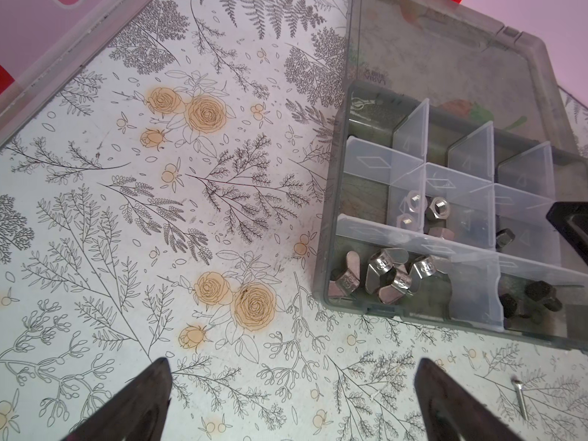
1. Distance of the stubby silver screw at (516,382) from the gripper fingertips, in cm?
29.6 cm
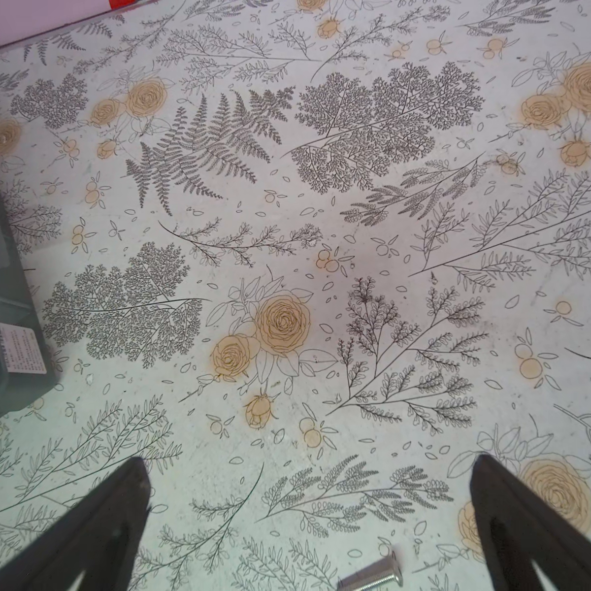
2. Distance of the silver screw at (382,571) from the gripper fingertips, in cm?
13.7 cm
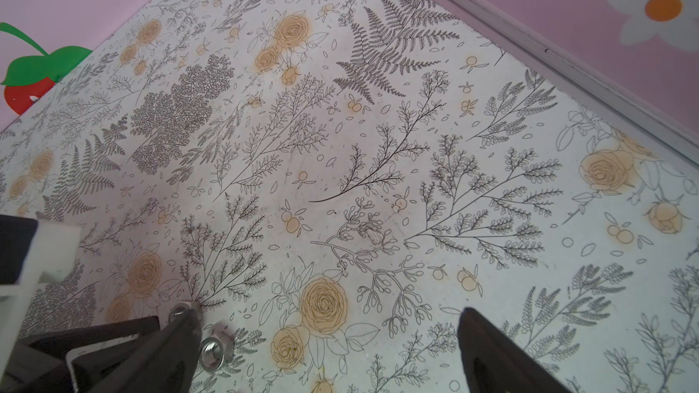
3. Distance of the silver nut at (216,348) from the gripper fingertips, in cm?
17.7 cm
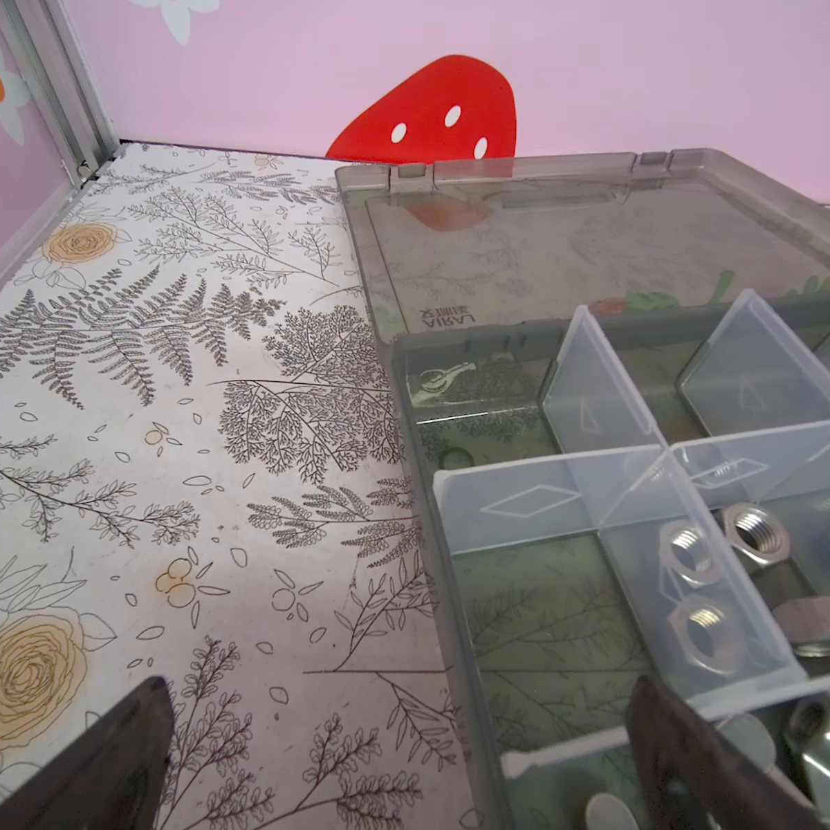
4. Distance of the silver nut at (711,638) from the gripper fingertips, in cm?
9.0 cm
